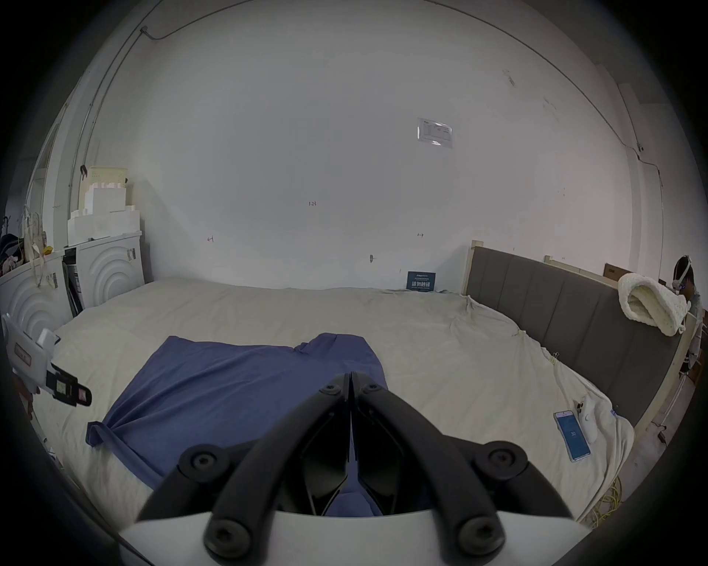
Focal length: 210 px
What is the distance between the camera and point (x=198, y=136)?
About 0.874 metres
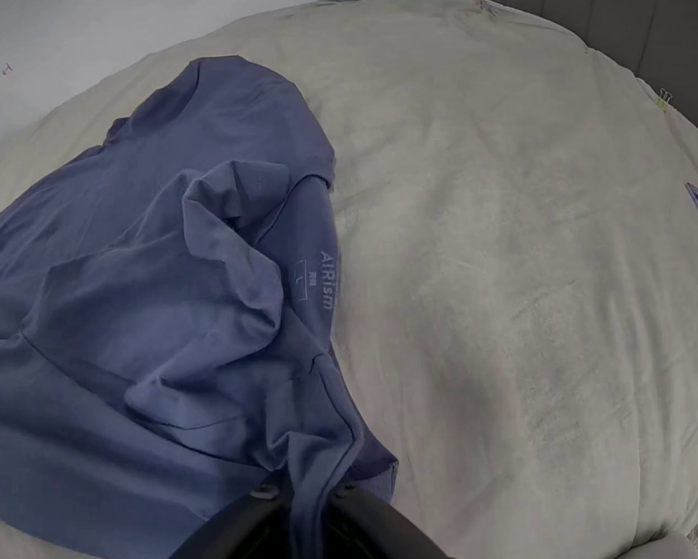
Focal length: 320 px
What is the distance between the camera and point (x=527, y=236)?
About 0.171 metres
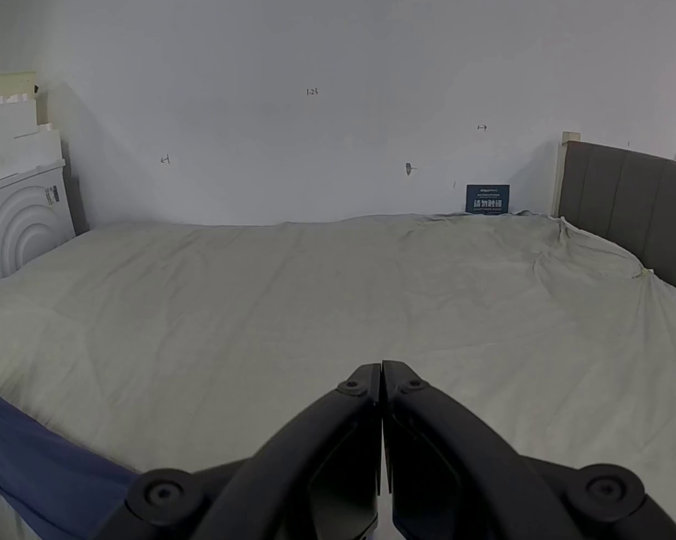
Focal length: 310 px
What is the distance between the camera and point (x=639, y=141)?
About 0.840 metres
